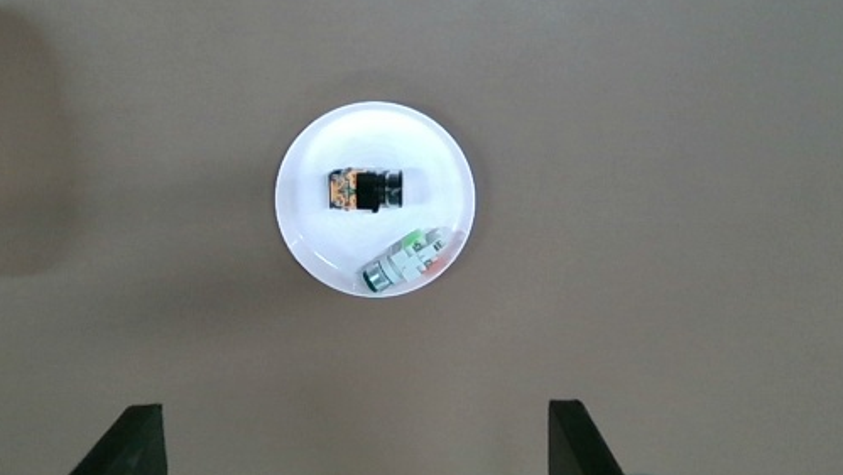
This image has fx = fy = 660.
Question: how far forward must the claw go to be level with the switch at (365, 186)
In inches, please.
Answer: ~16.9 inches.

